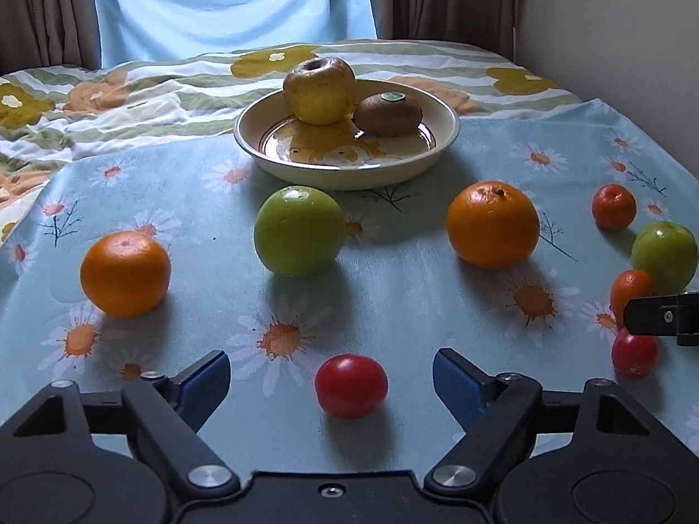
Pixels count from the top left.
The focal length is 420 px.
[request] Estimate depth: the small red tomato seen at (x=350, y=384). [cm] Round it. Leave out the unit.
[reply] 18
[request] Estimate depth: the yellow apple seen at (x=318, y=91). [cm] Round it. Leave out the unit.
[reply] 35
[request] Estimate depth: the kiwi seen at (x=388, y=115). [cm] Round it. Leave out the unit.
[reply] 35
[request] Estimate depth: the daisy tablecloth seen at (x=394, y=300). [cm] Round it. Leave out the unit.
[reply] 24
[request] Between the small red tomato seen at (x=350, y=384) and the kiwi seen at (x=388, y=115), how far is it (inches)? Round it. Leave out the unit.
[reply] 10
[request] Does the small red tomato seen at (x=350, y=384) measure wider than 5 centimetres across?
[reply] no
